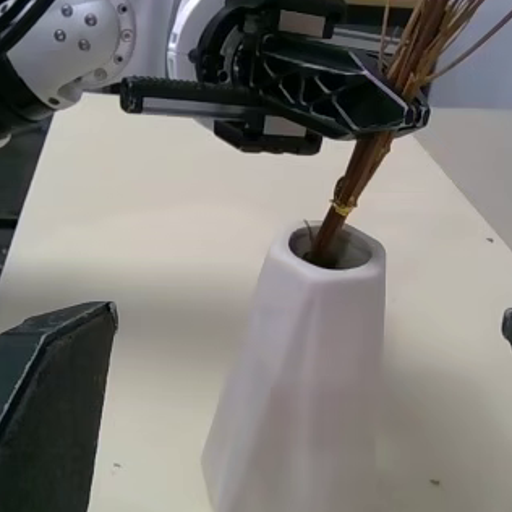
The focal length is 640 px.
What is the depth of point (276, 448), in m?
0.249
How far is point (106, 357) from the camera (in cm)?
10.2
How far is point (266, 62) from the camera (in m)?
0.219
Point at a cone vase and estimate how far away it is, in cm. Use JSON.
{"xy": [297, 404], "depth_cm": 23.8}
